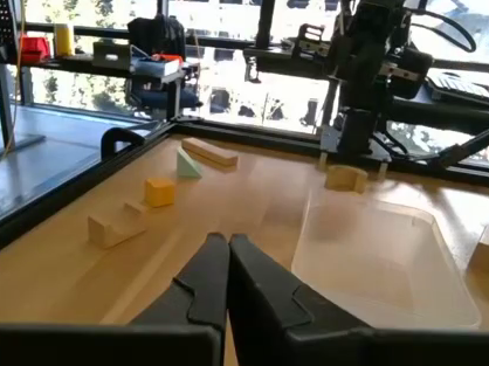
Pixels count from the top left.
Where does the orange block at (158, 186) sit laterally compared with the fingertips?
1. left by 0.056m
2. right by 0.056m
Answer:
1.
Ignoring left-right and up-down, how far ahead of the fingers along the gripper's pointing direction is the orange block at (158, 186)?
1. 0.201m
2. 0.389m
3. 0.104m
4. 0.054m
Answer:
2.
